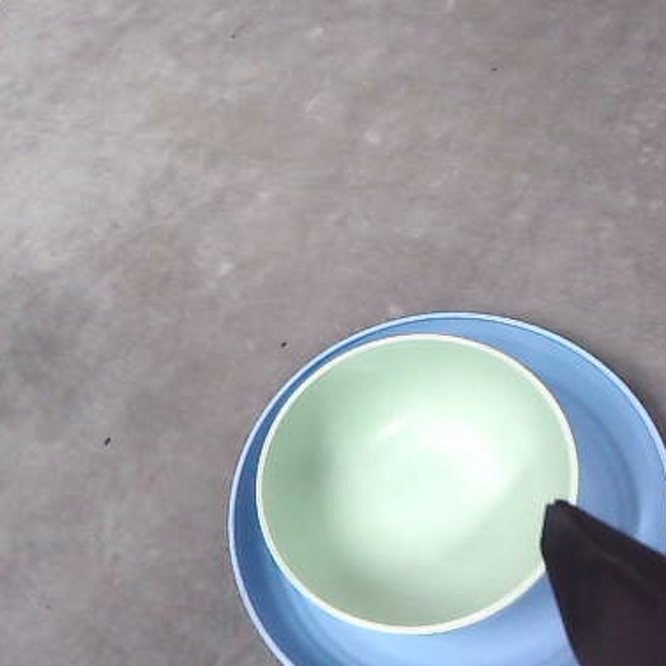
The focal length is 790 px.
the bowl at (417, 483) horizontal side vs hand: right
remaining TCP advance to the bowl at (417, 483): 9.3 in
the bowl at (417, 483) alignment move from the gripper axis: right by 3.3 in and down by 5.4 in
